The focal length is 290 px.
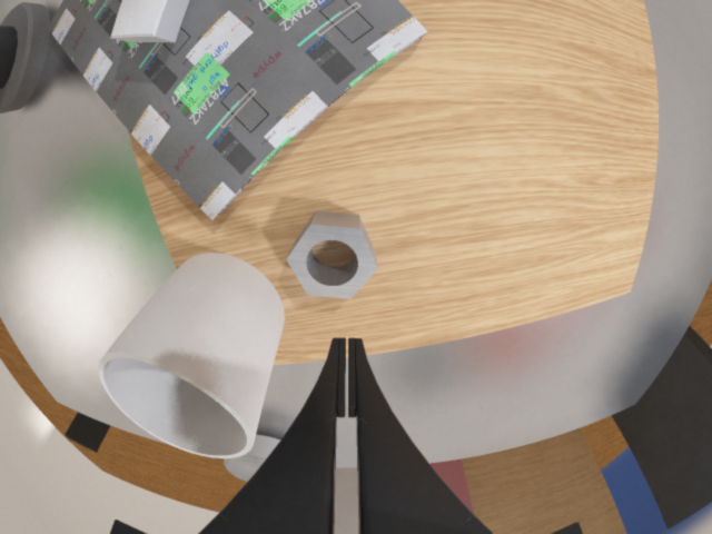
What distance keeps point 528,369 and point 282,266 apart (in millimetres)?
220

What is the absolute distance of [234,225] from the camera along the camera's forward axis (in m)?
0.150

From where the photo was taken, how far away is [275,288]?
17.0cm

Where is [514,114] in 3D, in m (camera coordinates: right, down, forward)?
(0.082, -0.079, 0.122)

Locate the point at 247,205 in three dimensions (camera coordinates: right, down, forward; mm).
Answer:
(-57, -33, 145)

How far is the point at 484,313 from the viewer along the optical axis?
18.1 centimetres

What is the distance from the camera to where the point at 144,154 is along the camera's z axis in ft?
0.416

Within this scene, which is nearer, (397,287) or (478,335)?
(397,287)

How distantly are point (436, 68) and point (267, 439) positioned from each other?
322 millimetres

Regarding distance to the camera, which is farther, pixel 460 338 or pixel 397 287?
pixel 460 338

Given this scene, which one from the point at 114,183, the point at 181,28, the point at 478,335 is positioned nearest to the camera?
the point at 181,28

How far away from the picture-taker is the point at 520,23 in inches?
3.80

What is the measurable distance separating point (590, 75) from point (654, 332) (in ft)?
1.012

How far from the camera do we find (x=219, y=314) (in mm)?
120

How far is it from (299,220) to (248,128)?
5.5 cm

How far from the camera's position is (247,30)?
0.093 m

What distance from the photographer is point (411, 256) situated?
0.161 metres
